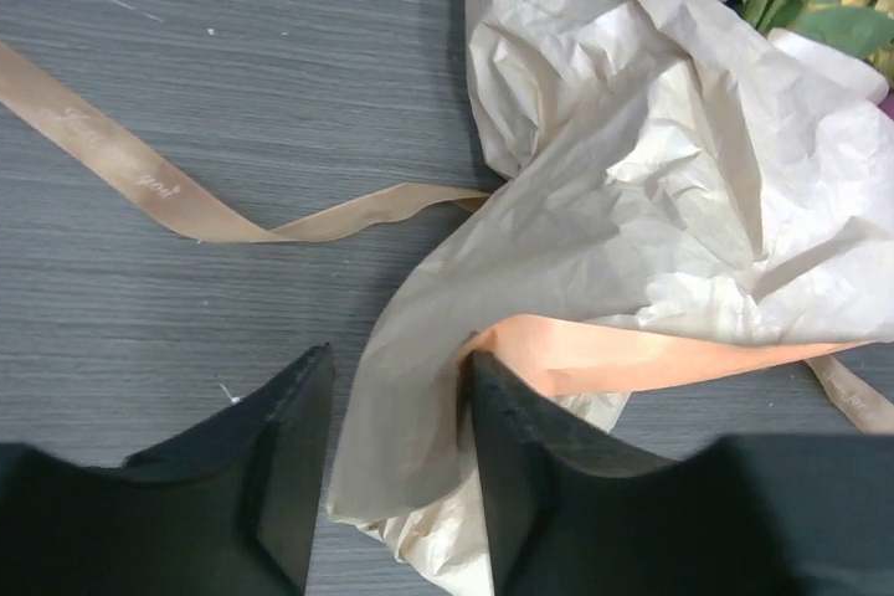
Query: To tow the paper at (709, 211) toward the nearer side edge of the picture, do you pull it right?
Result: Yes
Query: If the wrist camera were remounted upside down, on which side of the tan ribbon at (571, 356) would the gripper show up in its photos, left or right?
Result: Right
